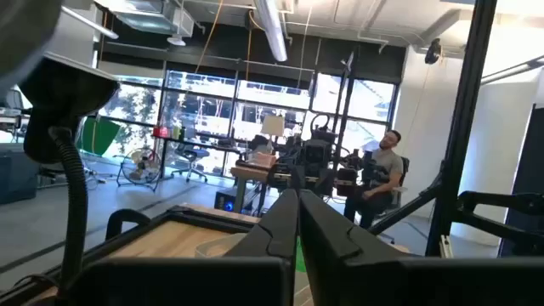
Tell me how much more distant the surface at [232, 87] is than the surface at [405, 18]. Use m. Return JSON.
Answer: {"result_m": 1.03}
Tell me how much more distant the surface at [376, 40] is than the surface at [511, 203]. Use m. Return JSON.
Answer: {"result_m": 3.78}
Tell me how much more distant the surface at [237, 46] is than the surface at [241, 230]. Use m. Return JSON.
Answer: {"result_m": 4.08}
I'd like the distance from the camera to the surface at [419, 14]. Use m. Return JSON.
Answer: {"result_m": 3.63}
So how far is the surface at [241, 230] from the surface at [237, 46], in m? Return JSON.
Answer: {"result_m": 4.64}
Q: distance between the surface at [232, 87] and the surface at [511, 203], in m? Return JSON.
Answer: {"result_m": 4.49}
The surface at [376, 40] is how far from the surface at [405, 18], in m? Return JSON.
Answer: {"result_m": 0.75}
